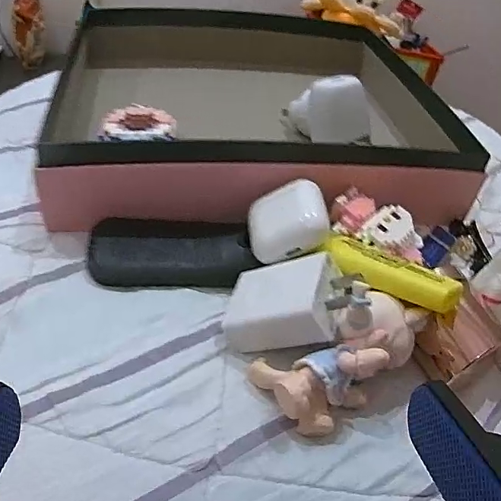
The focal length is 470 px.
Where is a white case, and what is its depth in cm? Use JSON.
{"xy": [286, 221], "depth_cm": 23.3}
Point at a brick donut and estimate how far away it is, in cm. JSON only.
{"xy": [140, 124], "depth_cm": 30.7}
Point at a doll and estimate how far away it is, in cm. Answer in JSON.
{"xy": [336, 366], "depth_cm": 18.7}
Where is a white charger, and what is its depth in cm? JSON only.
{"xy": [279, 312], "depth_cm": 20.2}
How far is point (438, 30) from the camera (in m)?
1.212
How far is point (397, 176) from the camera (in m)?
0.269
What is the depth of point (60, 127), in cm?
28.3
